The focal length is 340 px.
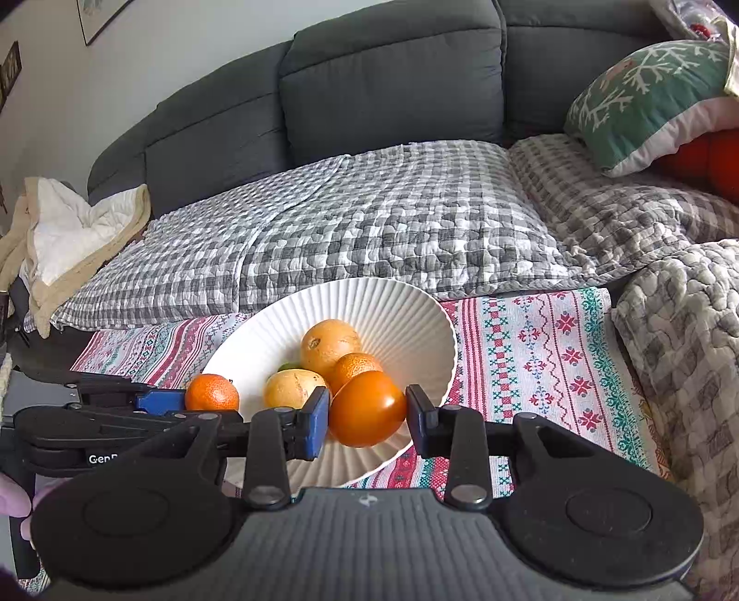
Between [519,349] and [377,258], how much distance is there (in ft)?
0.549

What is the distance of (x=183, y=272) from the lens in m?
0.438

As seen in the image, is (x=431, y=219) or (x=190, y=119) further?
(x=190, y=119)

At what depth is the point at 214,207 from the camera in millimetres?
742

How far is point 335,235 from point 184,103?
98.4 centimetres

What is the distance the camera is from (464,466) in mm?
67

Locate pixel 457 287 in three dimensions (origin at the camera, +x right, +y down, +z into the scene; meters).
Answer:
(0.080, -0.023, 0.297)

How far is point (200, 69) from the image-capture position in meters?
0.913

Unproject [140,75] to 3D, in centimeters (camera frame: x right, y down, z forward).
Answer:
(-94.9, -99.6, 93.5)

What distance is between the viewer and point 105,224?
3.175ft

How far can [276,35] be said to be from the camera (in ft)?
2.688

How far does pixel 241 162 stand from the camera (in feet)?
2.788

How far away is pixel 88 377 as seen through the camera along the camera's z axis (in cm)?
17.4

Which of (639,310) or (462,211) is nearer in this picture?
(639,310)

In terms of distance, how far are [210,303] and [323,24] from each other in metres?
0.840

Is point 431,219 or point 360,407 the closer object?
point 360,407

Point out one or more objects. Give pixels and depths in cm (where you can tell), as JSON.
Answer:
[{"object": "smooth orange tomato", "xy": [368, 408], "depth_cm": 12.7}, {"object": "beige blanket", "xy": [69, 231]}]

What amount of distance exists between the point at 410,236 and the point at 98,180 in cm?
154.4
